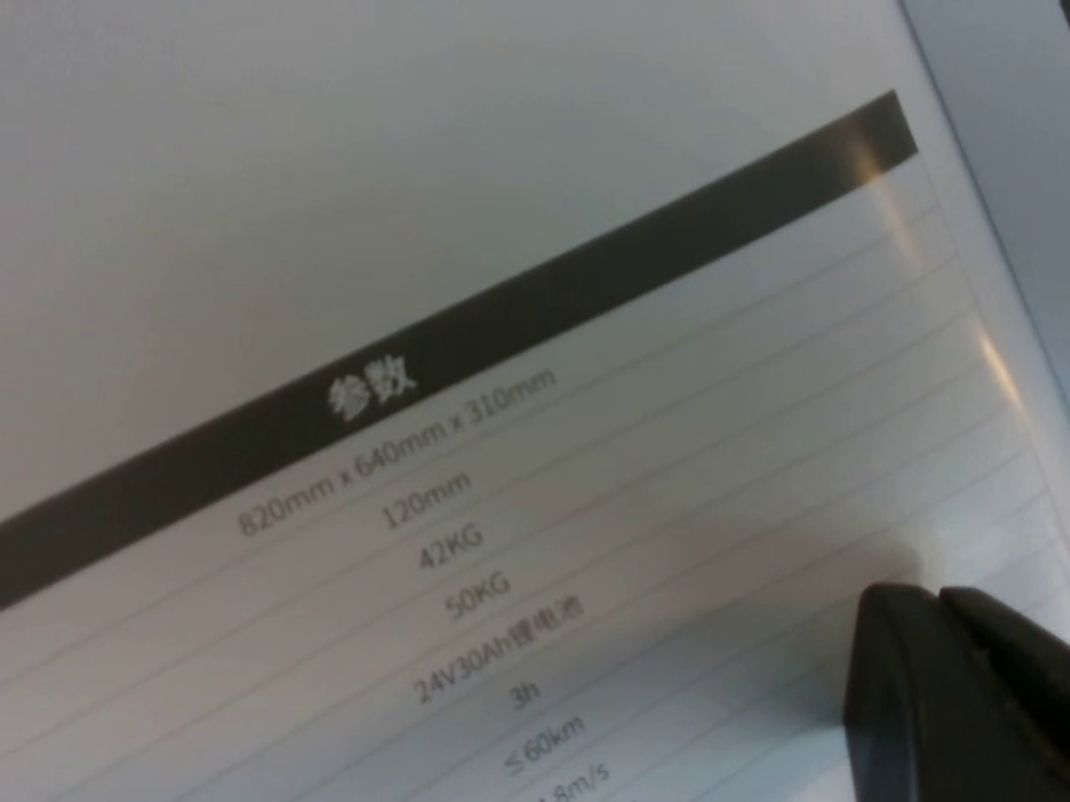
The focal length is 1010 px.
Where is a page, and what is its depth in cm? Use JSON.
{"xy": [537, 543], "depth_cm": 13.2}
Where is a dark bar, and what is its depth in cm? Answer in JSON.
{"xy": [94, 518], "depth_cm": 12.4}
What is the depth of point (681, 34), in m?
0.141
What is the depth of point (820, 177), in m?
0.144
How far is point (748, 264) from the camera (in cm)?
14.1
